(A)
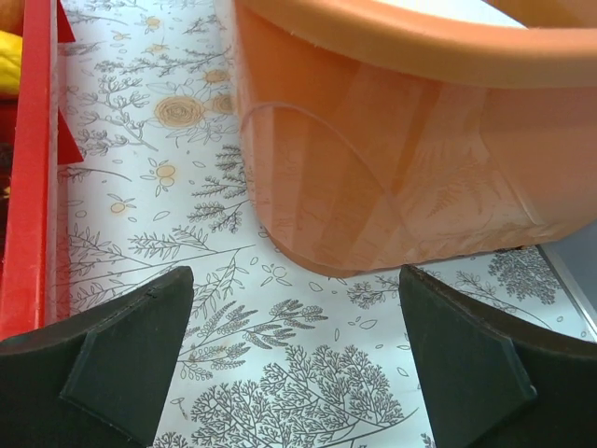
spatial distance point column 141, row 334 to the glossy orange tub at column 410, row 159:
110 millimeters
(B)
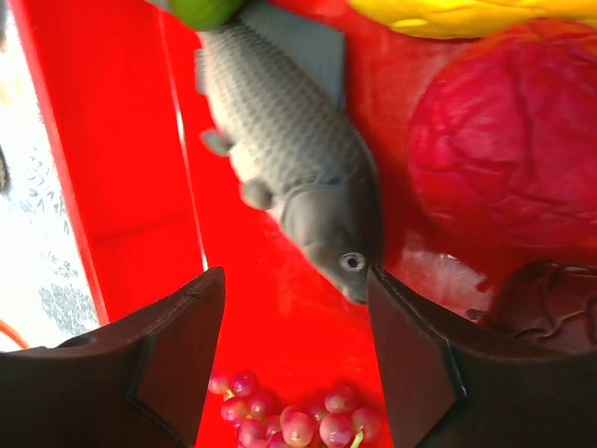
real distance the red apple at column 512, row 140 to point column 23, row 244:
552 millimeters
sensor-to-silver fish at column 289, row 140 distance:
154 millimeters
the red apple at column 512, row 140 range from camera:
87 millimeters
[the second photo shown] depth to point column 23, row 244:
463 millimeters
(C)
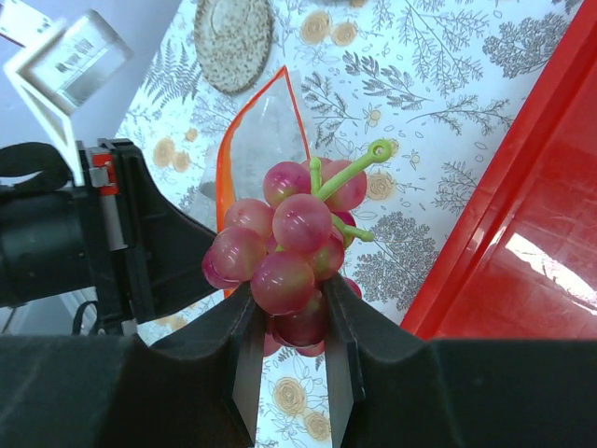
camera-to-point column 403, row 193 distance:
351 millimeters
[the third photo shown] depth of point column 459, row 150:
330 millimeters
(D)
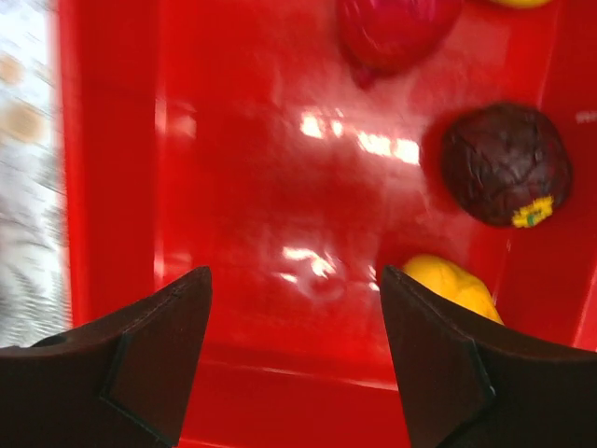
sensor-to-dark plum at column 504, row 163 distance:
183 millimeters
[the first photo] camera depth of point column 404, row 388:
200 millimeters
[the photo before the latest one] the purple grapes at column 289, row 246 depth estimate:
115 millimeters
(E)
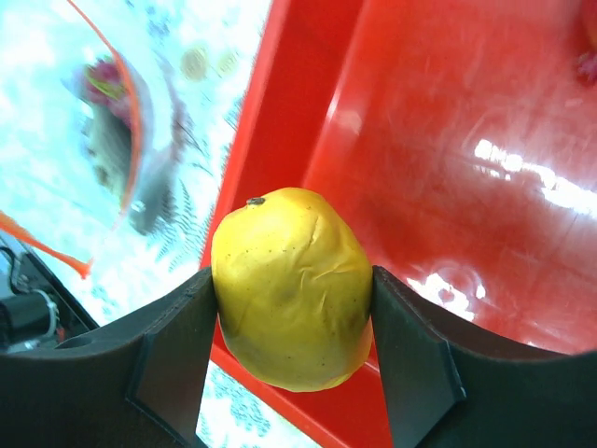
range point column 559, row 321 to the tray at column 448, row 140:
125 millimeters
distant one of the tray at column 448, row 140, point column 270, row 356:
The tray at column 448, row 140
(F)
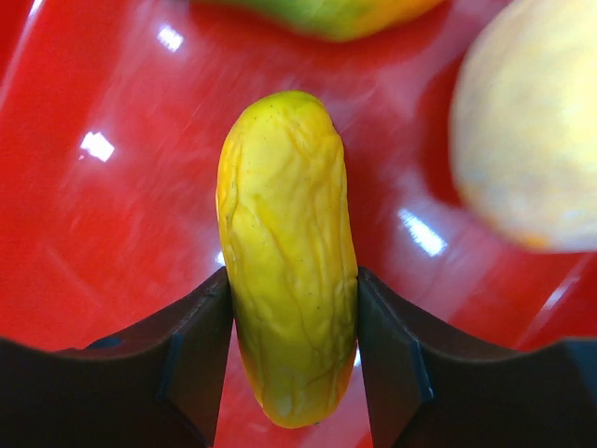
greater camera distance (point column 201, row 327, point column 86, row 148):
Point column 86, row 148
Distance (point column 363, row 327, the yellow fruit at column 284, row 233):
45 millimeters
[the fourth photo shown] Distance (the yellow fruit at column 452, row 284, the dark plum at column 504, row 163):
72 millimeters
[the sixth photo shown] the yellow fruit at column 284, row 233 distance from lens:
110 millimeters
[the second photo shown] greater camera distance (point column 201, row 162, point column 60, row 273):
Point column 60, row 273
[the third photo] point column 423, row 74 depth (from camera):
353 millimeters
